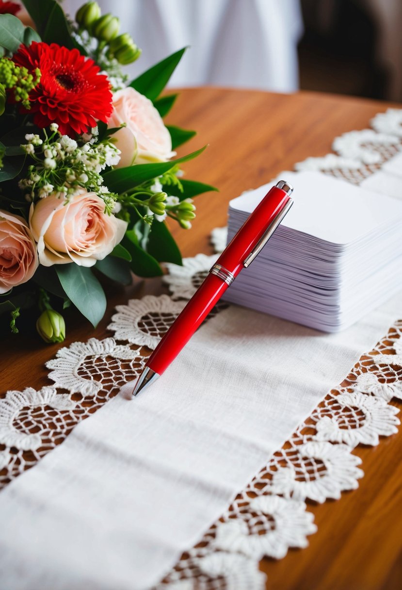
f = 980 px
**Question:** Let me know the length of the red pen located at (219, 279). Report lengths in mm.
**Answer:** About 139 millimetres, I think.

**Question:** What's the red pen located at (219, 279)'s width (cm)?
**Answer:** My estimate is 1.2 centimetres.

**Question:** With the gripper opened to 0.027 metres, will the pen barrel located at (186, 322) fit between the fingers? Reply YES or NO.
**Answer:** YES

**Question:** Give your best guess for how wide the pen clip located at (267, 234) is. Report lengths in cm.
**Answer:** Looks like 0.4 centimetres.

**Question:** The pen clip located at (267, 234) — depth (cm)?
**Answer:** Maybe 52.9 centimetres.

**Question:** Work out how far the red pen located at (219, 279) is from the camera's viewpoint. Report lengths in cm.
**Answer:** The red pen located at (219, 279) sits about 52.1 centimetres away.

